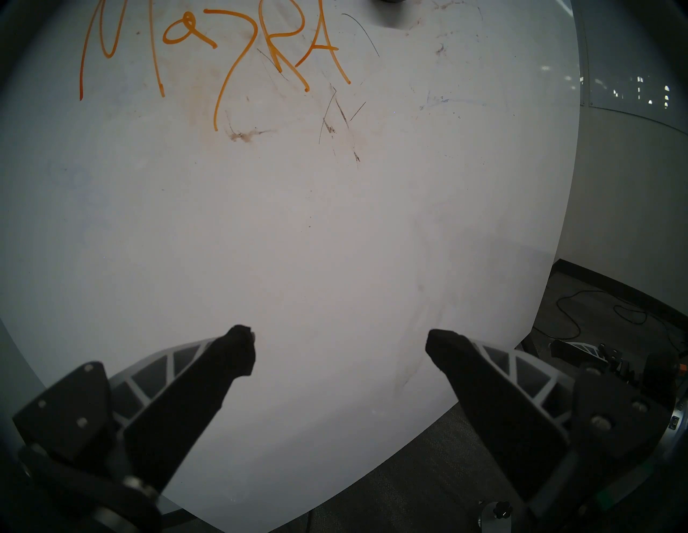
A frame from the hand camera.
- further back: the spot at pixel [131, 250] or the spot at pixel [383, 29]: spot at pixel [383, 29]
- nearer item, the spot at pixel [165, 283] vs the spot at pixel [418, 112]: spot at pixel [165, 283]
- camera depth of the spot at pixel [245, 348] (centimetres): 9.9
- the spot at pixel [316, 138] depth from viewpoint (centimetres): 25.2
- the spot at pixel [418, 112] to the spot at pixel [316, 138] dist (centimetres): 14.5
